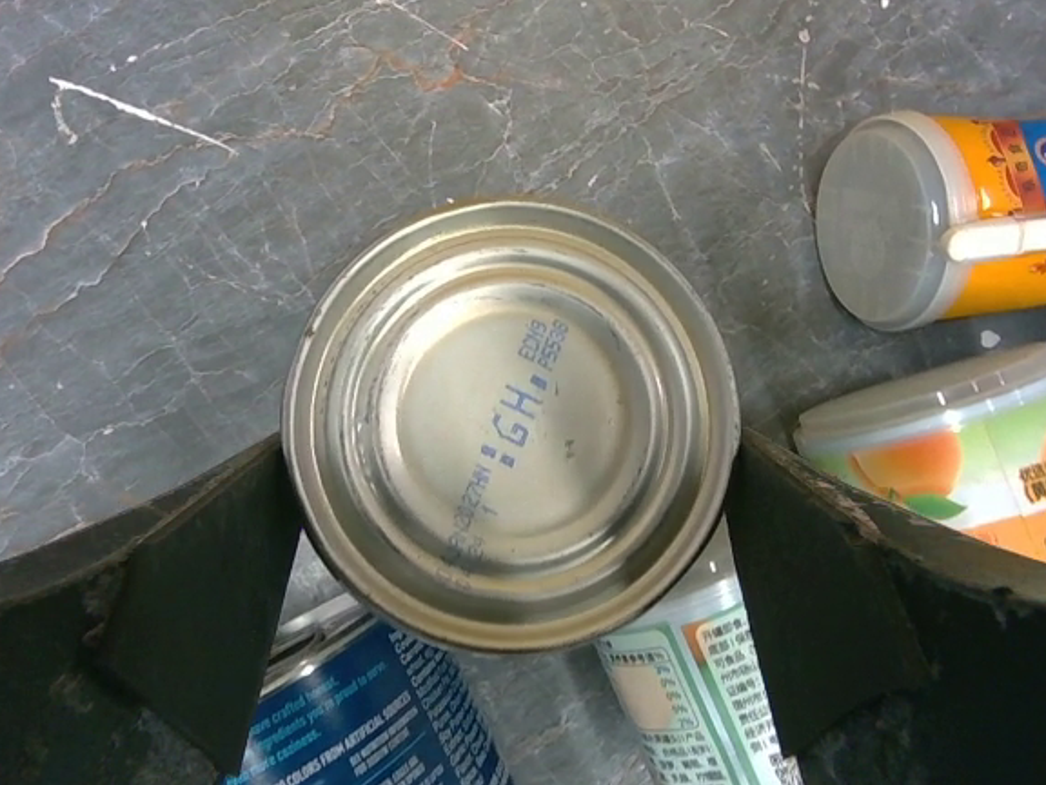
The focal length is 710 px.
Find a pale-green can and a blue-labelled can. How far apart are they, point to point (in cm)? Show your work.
Pale-green can: pixel (692, 704), depth ~ 17.1 cm
Blue-labelled can: pixel (511, 420), depth ~ 12.9 cm
Gap in the image plane ~ 8.5 cm
Depth gap = 17.1 - 12.9 = 4.2 cm
Total distance = sqrt(gap in the image plane**2 + depth gap**2) = sqrt(8.5**2 + 4.2**2) = 9.5 cm
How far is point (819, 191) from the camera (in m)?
0.24
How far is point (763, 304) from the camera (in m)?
0.25
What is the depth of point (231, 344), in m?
0.23
